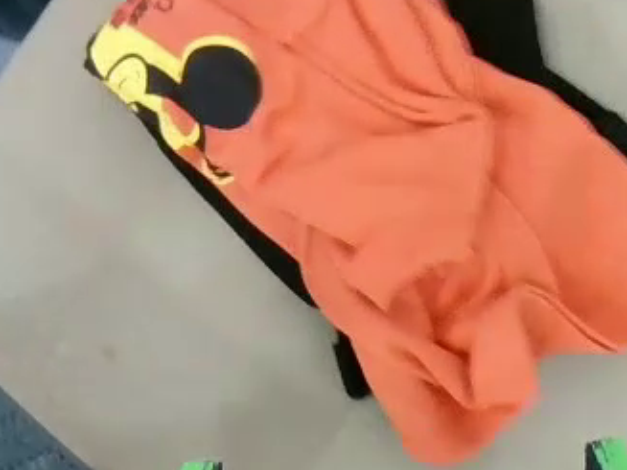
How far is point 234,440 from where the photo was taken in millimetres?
422

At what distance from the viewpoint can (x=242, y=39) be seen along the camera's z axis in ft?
1.177

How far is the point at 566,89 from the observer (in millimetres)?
386

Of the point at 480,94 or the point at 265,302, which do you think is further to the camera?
the point at 265,302

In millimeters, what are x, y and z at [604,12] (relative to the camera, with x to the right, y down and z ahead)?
(181, -143, 396)

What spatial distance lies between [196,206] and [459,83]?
0.184 metres

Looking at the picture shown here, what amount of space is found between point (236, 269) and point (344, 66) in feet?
0.480

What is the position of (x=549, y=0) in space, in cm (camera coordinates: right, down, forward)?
(14.6, -14.9, 40.3)

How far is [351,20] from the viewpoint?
347mm

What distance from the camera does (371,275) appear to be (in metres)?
0.327

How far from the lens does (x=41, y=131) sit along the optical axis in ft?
1.501

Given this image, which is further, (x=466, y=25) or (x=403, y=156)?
(x=466, y=25)

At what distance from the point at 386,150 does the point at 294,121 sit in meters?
0.051

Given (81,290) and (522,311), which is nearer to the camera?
(522,311)

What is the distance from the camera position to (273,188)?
357 millimetres

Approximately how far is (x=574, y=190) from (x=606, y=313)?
3.02 inches

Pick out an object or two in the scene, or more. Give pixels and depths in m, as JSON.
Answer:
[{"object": "black garment", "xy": [528, 48], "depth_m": 0.373}]

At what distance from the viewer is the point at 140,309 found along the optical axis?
0.437 meters
